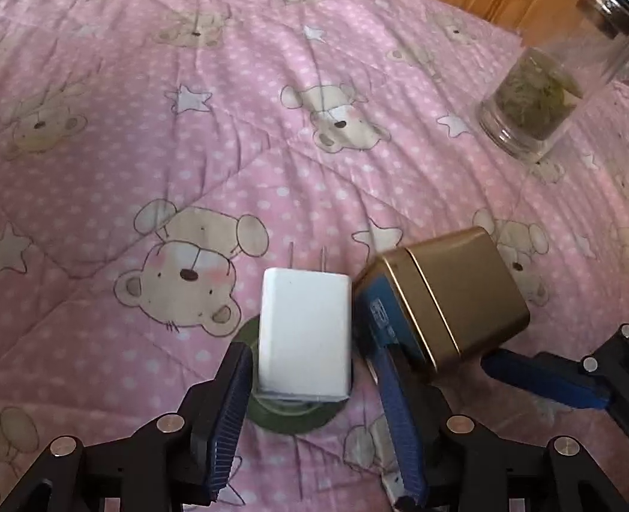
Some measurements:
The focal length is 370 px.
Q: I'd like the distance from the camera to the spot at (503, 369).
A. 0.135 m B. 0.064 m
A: A
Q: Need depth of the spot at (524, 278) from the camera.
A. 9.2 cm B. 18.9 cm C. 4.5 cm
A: B
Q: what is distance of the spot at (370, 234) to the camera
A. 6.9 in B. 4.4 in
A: A
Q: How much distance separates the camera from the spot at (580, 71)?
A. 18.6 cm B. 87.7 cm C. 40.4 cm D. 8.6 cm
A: A
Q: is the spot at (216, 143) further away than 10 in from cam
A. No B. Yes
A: A
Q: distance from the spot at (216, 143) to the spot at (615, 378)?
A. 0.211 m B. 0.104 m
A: A
